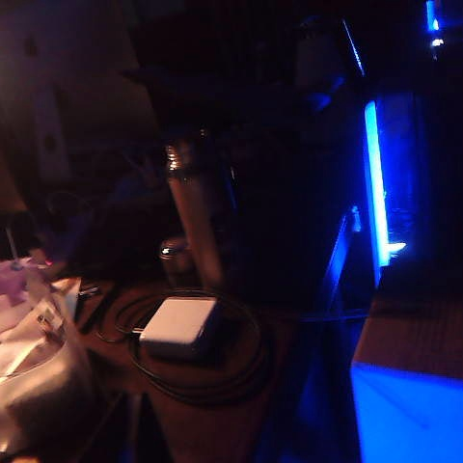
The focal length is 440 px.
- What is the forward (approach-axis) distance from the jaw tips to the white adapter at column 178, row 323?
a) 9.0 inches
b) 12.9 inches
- b
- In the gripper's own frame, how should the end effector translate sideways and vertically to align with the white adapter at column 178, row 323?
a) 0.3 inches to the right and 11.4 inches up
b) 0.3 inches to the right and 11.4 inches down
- b
